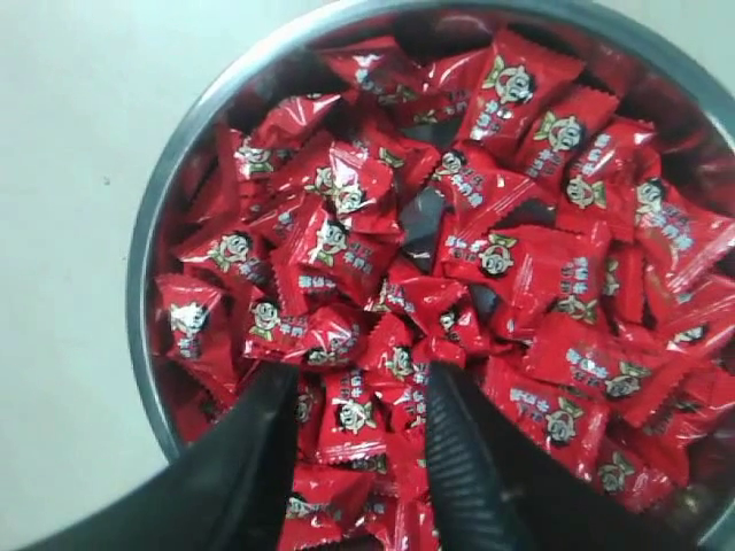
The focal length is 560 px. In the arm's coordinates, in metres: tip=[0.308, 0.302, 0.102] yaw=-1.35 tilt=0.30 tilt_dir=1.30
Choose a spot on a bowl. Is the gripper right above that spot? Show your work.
Bowl: pixel (667, 88)
Spot straight below the gripper: (424, 288)
Error right in the image ≈ 0.070 m
Error up in the image ≈ 0.070 m
Image right, in the arm's axes = (cos(yaw), sin(yaw)) = (cos(-1.35), sin(-1.35)) = (0.219, -0.976)
Image up, in the arm's axes = (-sin(yaw), cos(yaw)) = (0.976, 0.219)
Move = error right * image right + error up * image up = 0.070 * (0.219, -0.976) + 0.070 * (0.976, 0.219) = (0.084, -0.053) m
Target = tip + move = (0.308, 0.302) + (0.084, -0.053) = (0.392, 0.249) m
Distance to move = sqrt(0.084^2 + (-0.053)^2) = 0.099 m
Lined up (within 0.02 m)? 0.099 >= 0.02, so no
